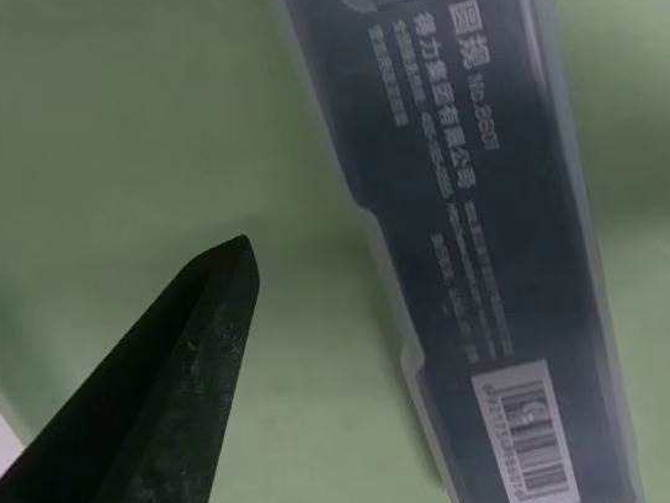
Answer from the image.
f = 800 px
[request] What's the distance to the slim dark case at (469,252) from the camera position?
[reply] It's roughly 4.7 in from the lens.
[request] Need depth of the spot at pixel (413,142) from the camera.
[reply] About 4.5 in.
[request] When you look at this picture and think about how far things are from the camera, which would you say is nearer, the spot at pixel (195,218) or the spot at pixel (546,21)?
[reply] That's the spot at pixel (546,21).
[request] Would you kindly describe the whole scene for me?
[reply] A long, narrow case with a dark blue-grey panel, pale Chinese text and a white barcode sticker lies on a pale green surface. A dark, pointed gripper finger reaches in from the lower left. The picture is somewhat dim and soft.
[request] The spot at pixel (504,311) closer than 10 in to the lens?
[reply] Yes
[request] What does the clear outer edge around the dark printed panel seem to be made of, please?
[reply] Translucent plastic
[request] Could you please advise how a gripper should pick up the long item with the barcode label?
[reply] Grip it gently across its narrow width, near the middle of its length, so it stays balanced and isn't crushed.
